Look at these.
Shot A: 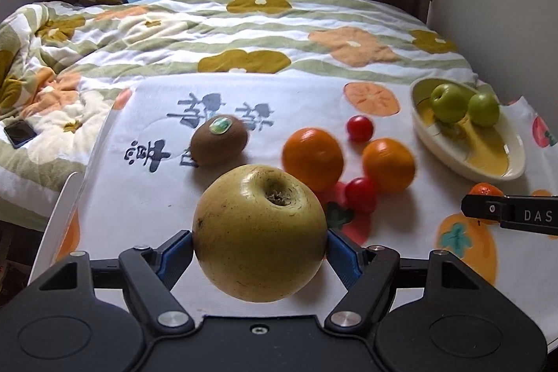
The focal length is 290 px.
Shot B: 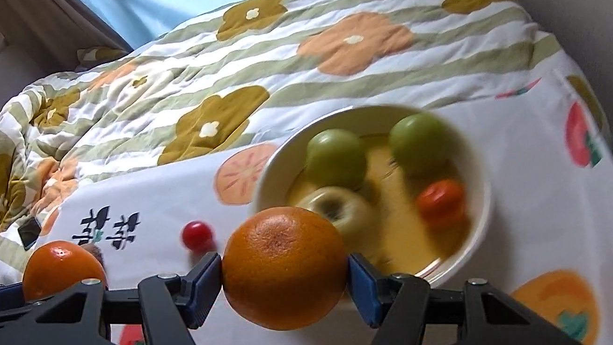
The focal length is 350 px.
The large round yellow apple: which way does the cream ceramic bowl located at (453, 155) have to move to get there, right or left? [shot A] left
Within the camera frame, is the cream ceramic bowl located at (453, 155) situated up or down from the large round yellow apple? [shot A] up
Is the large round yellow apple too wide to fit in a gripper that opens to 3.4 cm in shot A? yes
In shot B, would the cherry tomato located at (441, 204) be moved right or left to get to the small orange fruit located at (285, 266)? left
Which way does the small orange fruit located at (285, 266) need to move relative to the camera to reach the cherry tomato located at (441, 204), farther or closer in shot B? farther
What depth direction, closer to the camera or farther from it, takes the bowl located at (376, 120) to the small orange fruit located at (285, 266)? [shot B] closer
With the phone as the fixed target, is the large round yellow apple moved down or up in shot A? up
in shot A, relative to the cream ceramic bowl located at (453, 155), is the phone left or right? left
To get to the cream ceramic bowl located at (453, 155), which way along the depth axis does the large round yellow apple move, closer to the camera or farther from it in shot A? farther
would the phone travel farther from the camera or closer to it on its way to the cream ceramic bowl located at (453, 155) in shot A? closer
